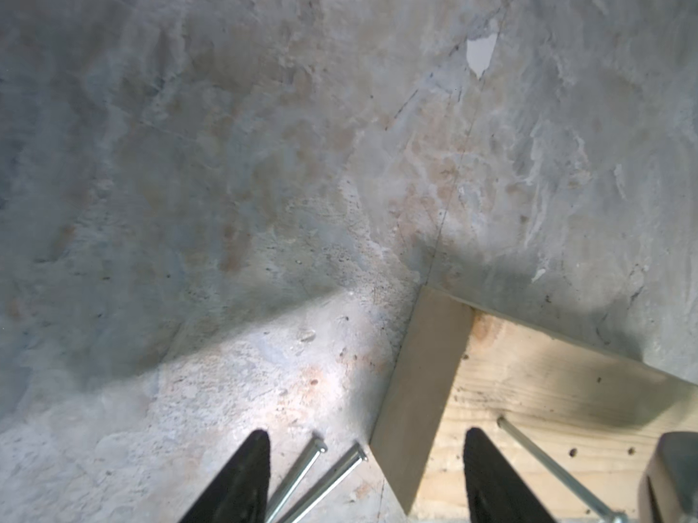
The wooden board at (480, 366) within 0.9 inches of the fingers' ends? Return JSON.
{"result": false}
